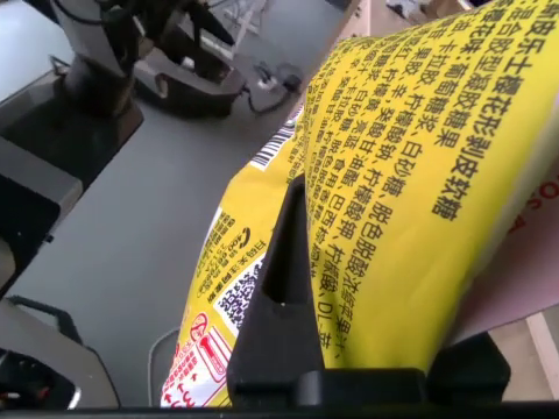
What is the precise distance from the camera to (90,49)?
54.8 centimetres

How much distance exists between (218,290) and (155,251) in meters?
1.386

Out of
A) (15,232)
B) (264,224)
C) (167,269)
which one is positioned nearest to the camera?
(264,224)

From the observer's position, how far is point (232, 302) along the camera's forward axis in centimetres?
11.8

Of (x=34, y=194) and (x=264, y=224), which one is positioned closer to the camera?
(x=264, y=224)

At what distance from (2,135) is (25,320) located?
760 mm

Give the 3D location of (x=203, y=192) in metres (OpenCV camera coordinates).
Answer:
(-0.339, -0.077, 1.732)

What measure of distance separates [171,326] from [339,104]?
1.293m

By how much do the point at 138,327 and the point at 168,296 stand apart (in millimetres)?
143

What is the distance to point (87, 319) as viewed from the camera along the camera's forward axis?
1.198 meters

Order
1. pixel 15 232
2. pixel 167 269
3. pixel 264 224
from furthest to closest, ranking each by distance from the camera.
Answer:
1. pixel 167 269
2. pixel 15 232
3. pixel 264 224

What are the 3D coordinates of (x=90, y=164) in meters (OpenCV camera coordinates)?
(-0.283, -0.068, 0.587)

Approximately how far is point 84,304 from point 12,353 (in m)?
0.225

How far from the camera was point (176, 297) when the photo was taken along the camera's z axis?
1.341 metres

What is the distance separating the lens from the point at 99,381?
3.501ft

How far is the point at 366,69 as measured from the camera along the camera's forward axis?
0.311 ft

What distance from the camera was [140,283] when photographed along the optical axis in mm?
1329

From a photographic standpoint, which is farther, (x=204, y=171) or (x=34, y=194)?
(x=204, y=171)

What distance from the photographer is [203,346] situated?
4.64 inches

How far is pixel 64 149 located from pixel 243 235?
1.794 feet

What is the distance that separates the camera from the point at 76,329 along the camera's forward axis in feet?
3.804

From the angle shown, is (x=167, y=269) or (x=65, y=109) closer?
(x=65, y=109)

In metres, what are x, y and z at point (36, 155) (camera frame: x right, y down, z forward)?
(-0.334, -0.075, 0.543)
